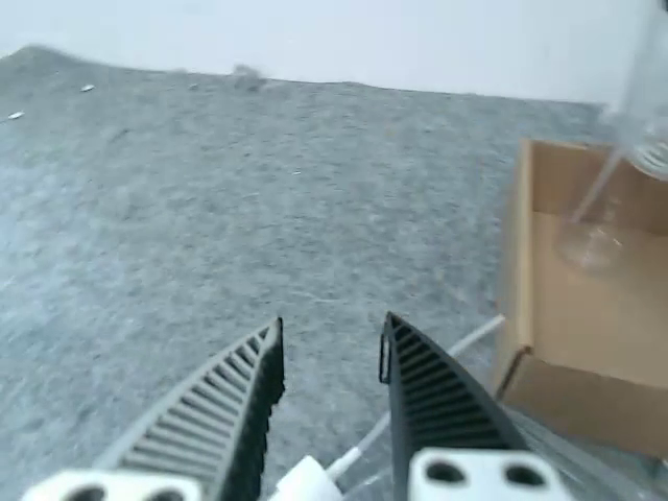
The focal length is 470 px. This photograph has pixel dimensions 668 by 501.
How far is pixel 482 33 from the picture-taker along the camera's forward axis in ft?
1.194

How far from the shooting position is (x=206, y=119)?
33.6cm

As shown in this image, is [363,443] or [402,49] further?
[402,49]

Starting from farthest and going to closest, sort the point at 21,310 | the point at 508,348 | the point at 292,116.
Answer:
the point at 292,116 > the point at 21,310 > the point at 508,348

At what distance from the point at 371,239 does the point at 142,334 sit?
0.417 ft

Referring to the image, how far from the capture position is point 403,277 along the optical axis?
0.244m

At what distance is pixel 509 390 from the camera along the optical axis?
18.0 centimetres

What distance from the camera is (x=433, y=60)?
14.77 inches

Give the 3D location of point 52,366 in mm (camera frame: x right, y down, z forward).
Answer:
(-131, 52, 221)

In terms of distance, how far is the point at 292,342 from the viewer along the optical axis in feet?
0.731

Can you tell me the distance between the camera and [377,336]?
22.3 centimetres

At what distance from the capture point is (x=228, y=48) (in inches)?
15.65

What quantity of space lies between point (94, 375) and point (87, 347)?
1.7 centimetres

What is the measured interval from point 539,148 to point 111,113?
11.47 inches

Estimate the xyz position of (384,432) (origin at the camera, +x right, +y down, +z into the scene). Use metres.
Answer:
(0.022, 0.073, 0.196)

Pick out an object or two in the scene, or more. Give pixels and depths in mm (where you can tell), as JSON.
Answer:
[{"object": "box", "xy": [583, 346], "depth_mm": 215}, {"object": "held bottle", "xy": [626, 135]}]

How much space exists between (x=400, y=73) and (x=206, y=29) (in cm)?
16.6

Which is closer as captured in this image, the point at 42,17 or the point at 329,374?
the point at 329,374
